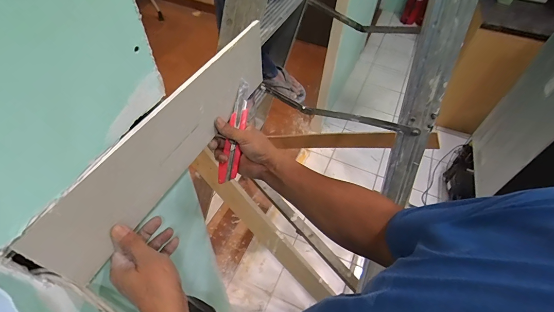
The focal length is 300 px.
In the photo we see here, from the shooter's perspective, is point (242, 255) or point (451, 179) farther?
point (451, 179)

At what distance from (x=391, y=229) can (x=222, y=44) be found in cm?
48.3

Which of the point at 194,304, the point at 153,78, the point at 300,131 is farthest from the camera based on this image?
the point at 300,131

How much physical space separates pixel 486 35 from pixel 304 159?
4.114 feet

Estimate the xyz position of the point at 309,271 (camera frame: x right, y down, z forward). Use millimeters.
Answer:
(109, 391, 1010)

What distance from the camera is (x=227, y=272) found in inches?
55.90

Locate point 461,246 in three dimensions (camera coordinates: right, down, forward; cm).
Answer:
(16.3, 8.0, 26.3)

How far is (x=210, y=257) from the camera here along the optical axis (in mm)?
800

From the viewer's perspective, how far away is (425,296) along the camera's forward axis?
0.238 meters

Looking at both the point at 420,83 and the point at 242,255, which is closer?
the point at 420,83

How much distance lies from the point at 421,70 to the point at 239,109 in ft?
1.035

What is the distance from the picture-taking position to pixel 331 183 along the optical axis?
1.650ft

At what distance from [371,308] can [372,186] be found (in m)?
1.761

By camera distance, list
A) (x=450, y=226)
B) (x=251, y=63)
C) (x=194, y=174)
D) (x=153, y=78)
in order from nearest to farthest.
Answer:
(x=450, y=226) < (x=153, y=78) < (x=251, y=63) < (x=194, y=174)

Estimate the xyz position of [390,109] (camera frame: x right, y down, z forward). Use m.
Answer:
(0.904, -0.367, 2.366)

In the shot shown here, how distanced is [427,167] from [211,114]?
6.223ft

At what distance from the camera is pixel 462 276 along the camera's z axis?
232mm

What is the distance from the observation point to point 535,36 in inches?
61.63

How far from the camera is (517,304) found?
193 mm

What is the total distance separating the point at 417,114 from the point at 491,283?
0.373 m

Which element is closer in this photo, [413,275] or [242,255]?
[413,275]

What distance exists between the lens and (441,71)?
0.473 meters

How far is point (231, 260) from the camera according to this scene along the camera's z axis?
145.4 centimetres
